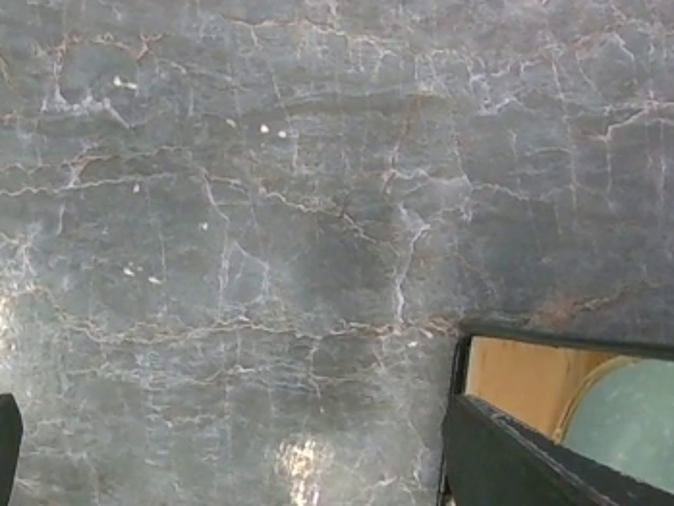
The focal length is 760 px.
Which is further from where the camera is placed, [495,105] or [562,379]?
[495,105]

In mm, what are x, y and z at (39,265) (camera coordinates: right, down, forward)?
(-117, 5, 285)

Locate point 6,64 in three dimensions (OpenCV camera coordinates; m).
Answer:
(-0.130, -0.075, 0.289)

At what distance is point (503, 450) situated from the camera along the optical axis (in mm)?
120

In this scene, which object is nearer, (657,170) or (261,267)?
(261,267)

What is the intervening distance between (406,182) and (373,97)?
0.04 meters

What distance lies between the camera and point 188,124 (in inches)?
11.67

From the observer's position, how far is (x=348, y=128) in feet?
1.00

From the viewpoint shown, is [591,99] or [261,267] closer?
[261,267]

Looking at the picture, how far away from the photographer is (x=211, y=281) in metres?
0.29

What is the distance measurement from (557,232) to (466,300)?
45 millimetres

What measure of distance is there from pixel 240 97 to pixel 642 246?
169 mm

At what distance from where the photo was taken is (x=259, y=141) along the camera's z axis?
300 mm

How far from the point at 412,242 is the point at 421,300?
2.3 cm

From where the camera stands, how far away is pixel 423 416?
0.30 meters

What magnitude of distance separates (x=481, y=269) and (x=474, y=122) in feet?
0.19

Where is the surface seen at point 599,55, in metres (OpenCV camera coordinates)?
(0.102, -0.078, 0.319)

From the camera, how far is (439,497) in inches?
11.68

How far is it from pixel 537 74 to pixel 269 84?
0.11m

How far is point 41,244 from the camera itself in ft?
0.94

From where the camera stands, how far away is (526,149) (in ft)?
1.02
